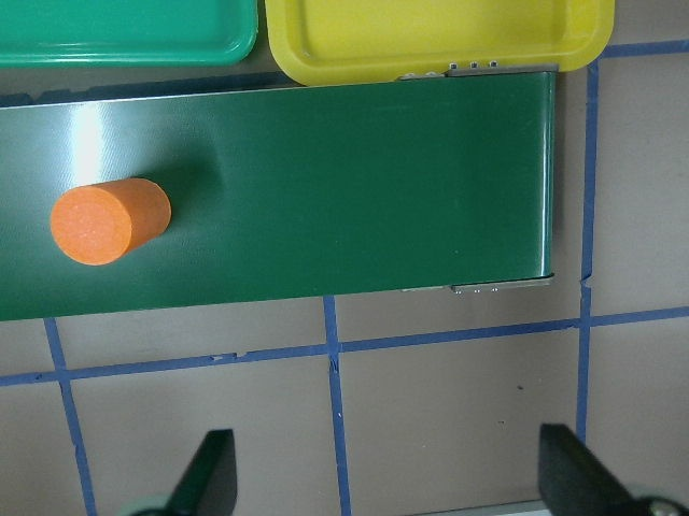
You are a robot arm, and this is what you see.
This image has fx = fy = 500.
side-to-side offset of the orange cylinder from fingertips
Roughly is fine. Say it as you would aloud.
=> fifteen centimetres left
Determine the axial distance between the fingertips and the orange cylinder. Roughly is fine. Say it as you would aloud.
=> twelve centimetres
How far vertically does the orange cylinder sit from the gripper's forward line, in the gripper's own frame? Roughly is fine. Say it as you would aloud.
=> seven centimetres up
